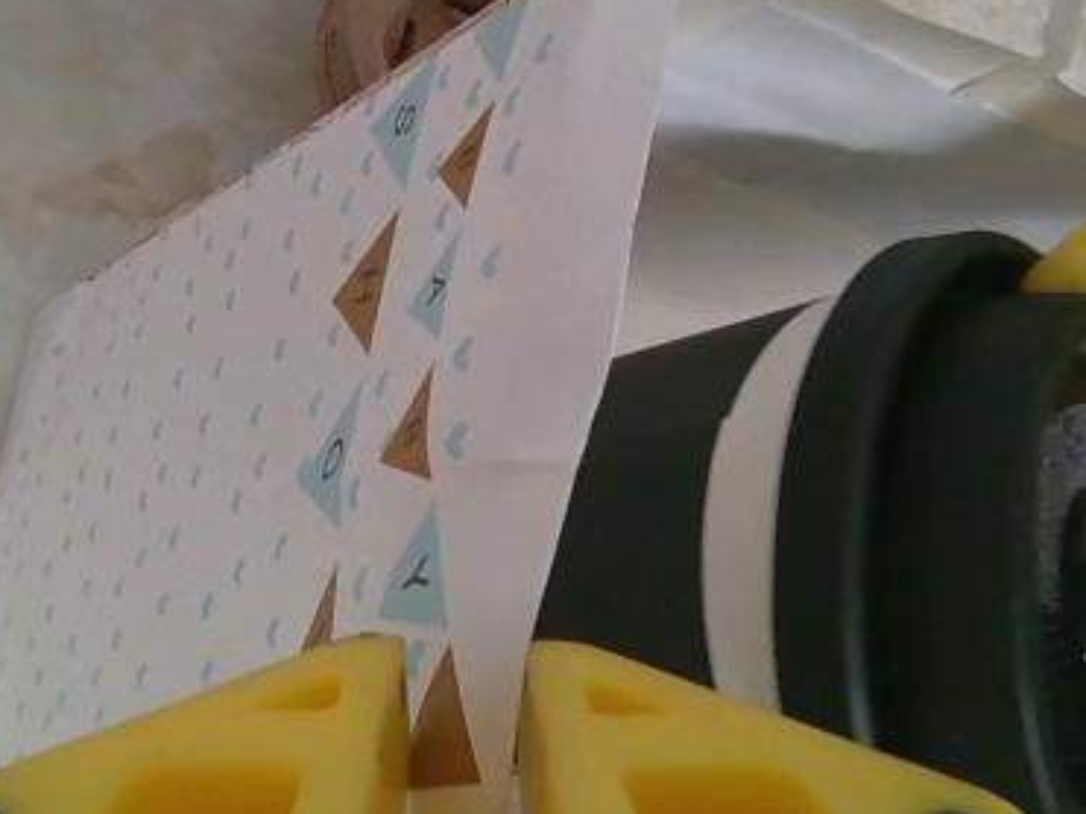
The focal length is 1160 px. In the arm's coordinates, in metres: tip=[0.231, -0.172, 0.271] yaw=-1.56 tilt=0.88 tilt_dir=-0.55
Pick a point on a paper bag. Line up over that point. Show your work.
Paper bag: at (297, 426)
Going straight down, the gripper lands at: (447, 690)
Error right in the image ≈ 0.006 m, ignoring height (the point only appears left of the landing spot because of the viewpoint)
Error up in the image ≈ 0.028 m
Image right, in the arm's axes = (cos(yaw), sin(yaw)) = (cos(-1.56), sin(-1.56)) = (0.011, -1.000)
Image up, in the arm's axes = (-sin(yaw), cos(yaw)) = (1.000, 0.011)
Move = error right × image right + error up × image up = 0.006 × (0.011, -1.000) + 0.028 × (1.000, 0.011) = (0.028, -0.006) m
New position = tip + move = (0.231, -0.172) + (0.028, -0.006) = (0.259, -0.178) m
Distance to move = √(0.028² + (-0.006)²) = 0.029 m
Lined up to begin with (within 0.02 m)? 0.029 ≥ 0.02, so no
